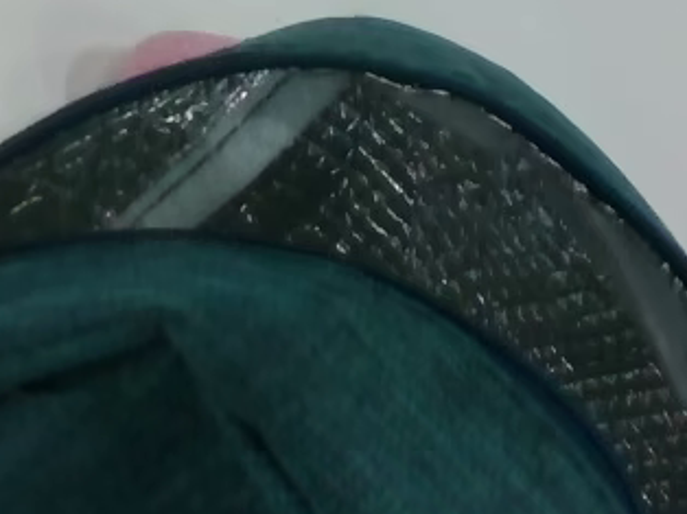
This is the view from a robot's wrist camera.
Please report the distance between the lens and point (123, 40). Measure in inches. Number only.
17.1

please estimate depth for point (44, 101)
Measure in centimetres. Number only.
39.5

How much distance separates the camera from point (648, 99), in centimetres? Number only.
73.2

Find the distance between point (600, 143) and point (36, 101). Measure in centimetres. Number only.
35.2

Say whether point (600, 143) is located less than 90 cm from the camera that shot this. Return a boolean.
True

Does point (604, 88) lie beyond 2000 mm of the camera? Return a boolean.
False

